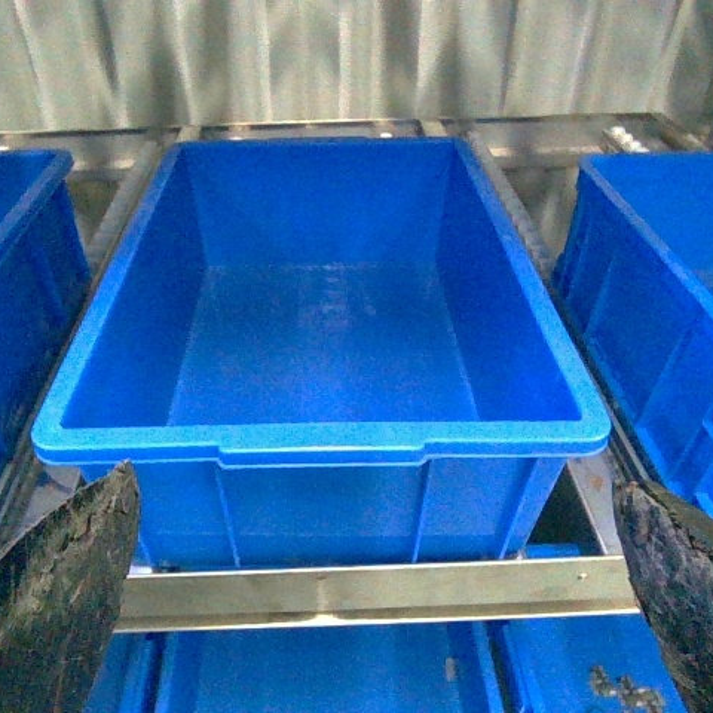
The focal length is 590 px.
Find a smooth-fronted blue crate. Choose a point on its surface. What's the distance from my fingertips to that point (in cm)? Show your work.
Where the fingertips would meet: at (374, 496), depth ≈ 10.0 cm
Smooth-fronted blue crate: at (323, 352), depth ≈ 67.0 cm
Forward = object depth - fingertip depth = 67.0 - 10.0 = 57.0 cm
Right of the fingertips ≈ -1.3 cm
Down from the fingertips ≈ -3.4 cm
Total distance = √(forward² + right² + down²) = √(57.0² + (-1.3)² + (-3.4)²) = 57.1 cm
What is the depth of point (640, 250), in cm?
52.7
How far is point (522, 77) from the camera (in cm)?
124.1
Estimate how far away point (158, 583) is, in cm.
39.3
